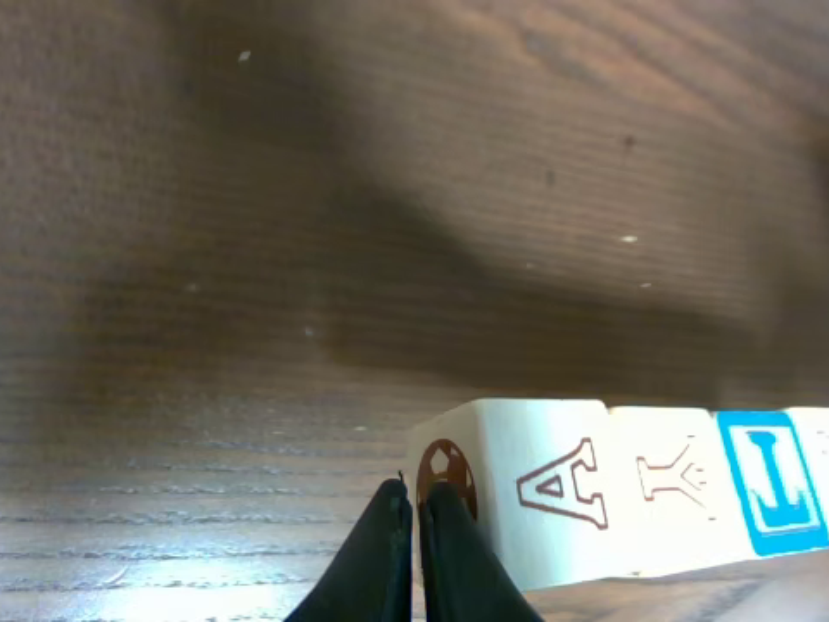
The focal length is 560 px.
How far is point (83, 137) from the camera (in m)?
0.134
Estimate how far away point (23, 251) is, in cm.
12.8
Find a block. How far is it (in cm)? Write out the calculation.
Position in the image: (689, 520)
Edge pixels: (671, 409), (694, 570)
Size in the image = sqrt((694 - 671)^2 + (570 - 409)^2) = 163 px
True size ≈ 3.0 cm
Distance from the camera = focal length * true size / size in the image = 560 * 3.0 / 163 = 10.3 cm
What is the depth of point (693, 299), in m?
0.214
